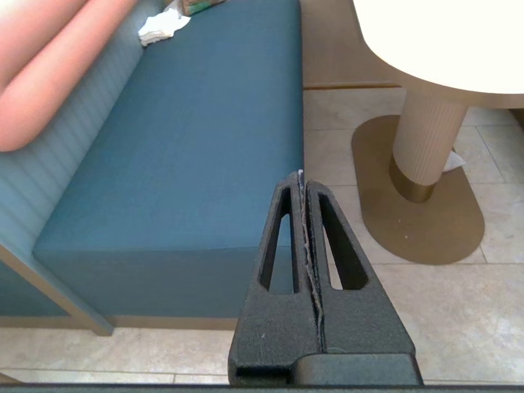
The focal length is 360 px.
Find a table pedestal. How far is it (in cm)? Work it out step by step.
Location: (421, 209)
Endpoints: (405, 100), (429, 263)
Apparent span = √((429 - 405)² + (263 - 100)²) = 165 px
Physical span ≈ 48.4 cm
Depth = focal length × physical span / apparent span = 360 × 48.4 / 165 = 105.6 cm
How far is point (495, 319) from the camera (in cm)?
91.7
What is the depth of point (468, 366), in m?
0.85
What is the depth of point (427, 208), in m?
1.14
